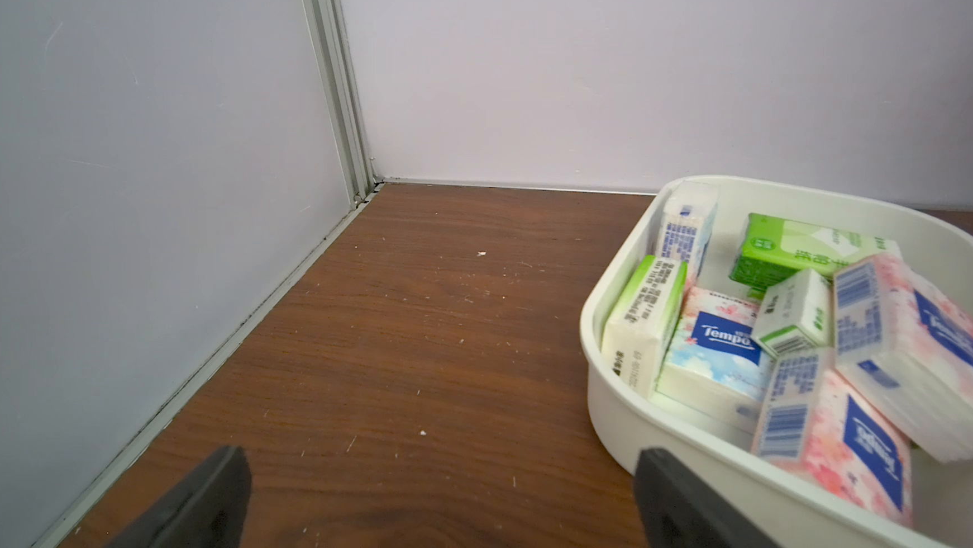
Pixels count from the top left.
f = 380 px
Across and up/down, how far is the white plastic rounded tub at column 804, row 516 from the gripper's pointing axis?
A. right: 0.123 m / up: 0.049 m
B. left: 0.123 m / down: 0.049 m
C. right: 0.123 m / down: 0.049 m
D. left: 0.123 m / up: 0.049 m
C
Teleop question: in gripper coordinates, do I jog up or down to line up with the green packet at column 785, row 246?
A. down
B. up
A
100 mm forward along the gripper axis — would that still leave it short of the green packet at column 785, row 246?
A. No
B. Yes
B
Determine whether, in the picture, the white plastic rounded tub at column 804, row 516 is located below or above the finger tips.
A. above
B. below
B
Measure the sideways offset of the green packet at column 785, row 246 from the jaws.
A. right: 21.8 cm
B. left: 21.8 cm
A
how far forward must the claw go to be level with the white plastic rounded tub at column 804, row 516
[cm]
1.3 cm.
